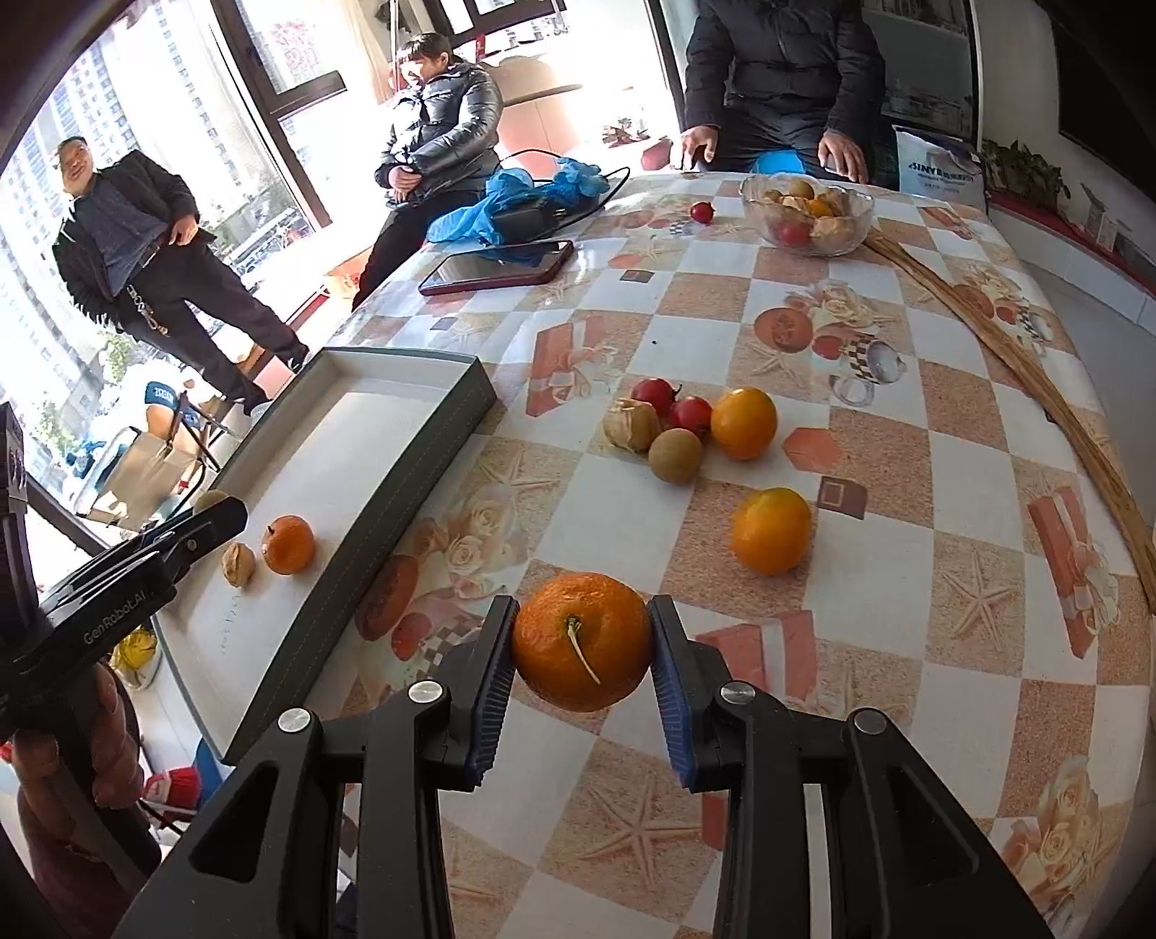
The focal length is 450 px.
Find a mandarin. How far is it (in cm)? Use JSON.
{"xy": [582, 640], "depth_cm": 9.8}
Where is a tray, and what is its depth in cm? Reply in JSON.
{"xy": [405, 463], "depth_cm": 23.1}
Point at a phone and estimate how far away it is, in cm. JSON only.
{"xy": [499, 266], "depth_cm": 39.6}
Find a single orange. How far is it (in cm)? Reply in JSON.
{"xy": [770, 529], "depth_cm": 16.3}
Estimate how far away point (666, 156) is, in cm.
99.0
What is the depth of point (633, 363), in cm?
27.5
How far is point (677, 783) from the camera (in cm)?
14.3
